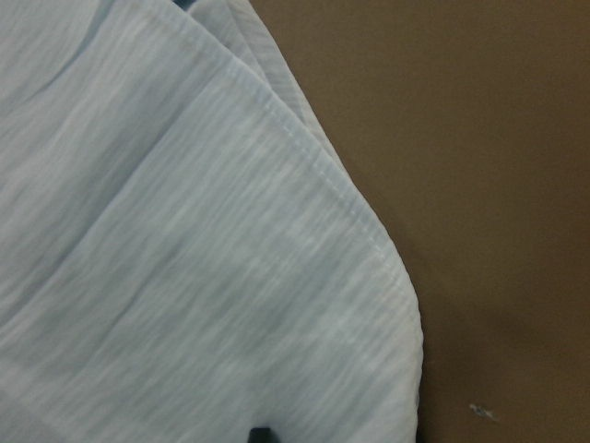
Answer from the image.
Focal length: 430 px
1. In this photo, does the surface at <427, 350> lie less than 7 centimetres from the point the shot was taken from?
No.
2. Estimate the camera's range to the surface at <569, 113>.
Around 15.2 centimetres.
3. Is the camera more than 30 centimetres away from the surface at <267, 19>?
No.
4. How far apart are the surface at <328, 238> and the surface at <569, 113> in real space, point to point?
Around 9.7 centimetres.
5. Compute the depth of the surface at <489, 383> in camera coordinates.
Around 14.5 centimetres.
